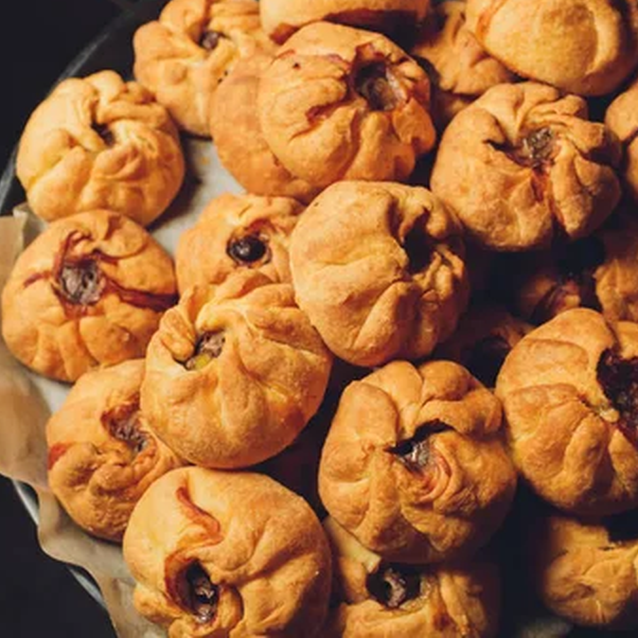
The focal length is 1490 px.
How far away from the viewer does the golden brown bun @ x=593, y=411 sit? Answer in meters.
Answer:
0.672 meters.
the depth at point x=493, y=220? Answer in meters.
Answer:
0.715 meters.
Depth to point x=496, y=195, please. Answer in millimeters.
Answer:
713 millimeters.
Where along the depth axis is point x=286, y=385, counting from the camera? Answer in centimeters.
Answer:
69.1 centimeters.
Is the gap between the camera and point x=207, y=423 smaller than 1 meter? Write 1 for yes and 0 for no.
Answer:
1
